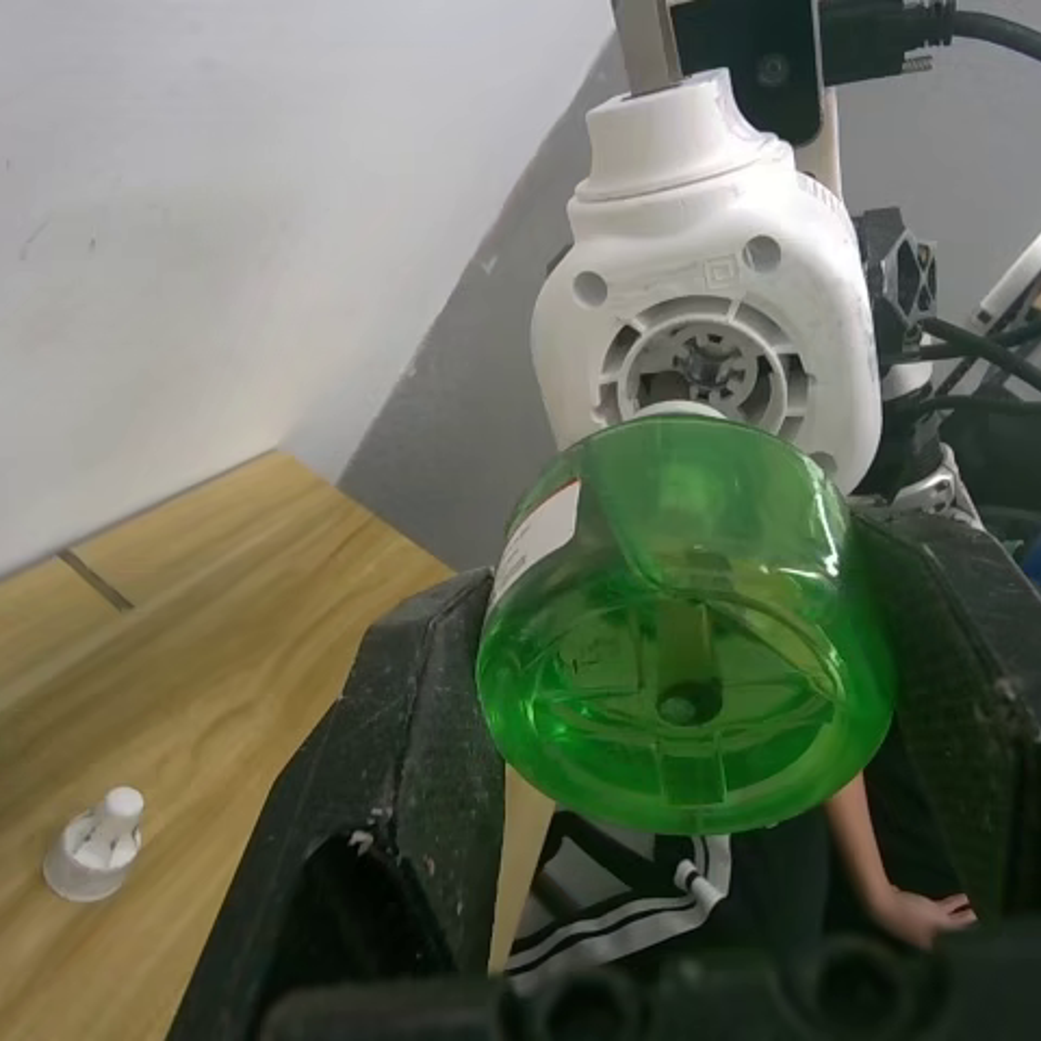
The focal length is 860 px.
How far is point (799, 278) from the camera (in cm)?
13.8
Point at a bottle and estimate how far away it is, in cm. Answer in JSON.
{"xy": [675, 651], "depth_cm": 8.6}
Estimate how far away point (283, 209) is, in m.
0.428
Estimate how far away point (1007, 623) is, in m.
0.069
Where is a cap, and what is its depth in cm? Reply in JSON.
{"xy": [92, 840], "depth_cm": 27.8}
